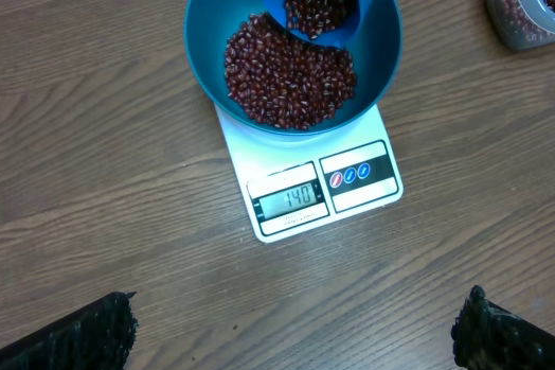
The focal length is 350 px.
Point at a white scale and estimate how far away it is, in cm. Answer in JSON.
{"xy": [318, 178], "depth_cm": 33.6}
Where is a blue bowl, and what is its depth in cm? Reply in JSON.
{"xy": [214, 16], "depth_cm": 29.1}
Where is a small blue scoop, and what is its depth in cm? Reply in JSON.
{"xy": [335, 37], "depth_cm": 31.9}
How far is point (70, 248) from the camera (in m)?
0.333
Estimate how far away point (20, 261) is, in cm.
32.9
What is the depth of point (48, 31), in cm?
35.6
